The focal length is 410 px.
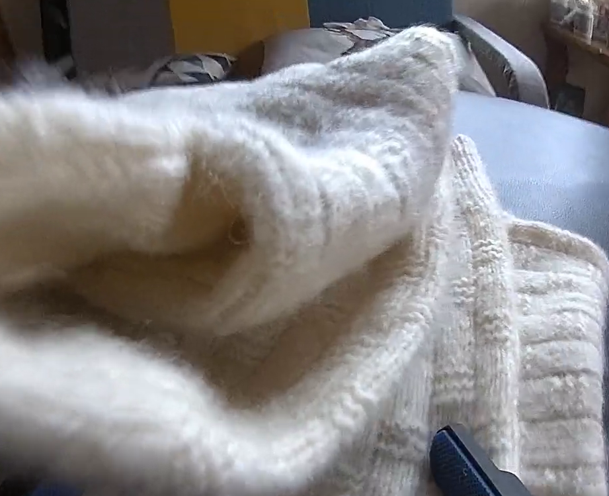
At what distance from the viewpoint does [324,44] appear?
804mm

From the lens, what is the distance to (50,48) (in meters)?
1.064

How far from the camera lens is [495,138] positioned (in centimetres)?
31.5

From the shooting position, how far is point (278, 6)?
2.999 feet

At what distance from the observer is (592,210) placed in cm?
24.0

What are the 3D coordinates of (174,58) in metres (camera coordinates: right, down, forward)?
(-0.291, -0.462, 0.860)

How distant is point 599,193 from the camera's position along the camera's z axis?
257 millimetres

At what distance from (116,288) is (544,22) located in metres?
1.491

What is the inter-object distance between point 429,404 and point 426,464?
2.0cm

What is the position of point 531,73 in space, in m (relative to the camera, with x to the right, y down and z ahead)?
(0.399, -0.316, 0.581)

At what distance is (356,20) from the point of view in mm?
908

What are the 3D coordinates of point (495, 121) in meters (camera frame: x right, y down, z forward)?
(0.182, -0.125, 0.344)

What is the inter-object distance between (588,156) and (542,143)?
5.0cm

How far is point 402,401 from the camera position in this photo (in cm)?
11.6

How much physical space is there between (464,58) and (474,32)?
9.0 cm

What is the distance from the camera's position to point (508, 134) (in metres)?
0.325

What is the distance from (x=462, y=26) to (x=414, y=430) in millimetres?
1003

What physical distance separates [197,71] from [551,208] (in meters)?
0.784
